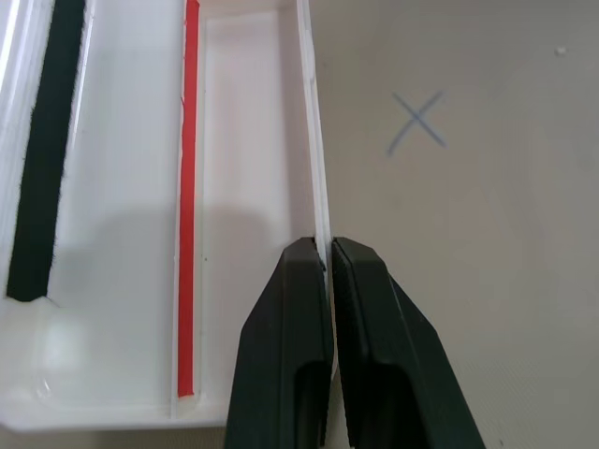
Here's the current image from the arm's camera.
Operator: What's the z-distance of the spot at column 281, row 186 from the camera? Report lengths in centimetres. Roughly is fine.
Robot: About 12 cm from the camera.
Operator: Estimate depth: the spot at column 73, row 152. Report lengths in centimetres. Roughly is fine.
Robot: That's 12 cm.
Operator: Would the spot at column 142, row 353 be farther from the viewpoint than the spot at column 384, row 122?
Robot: no
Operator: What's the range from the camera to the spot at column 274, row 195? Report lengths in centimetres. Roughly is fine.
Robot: Its depth is about 12 cm.
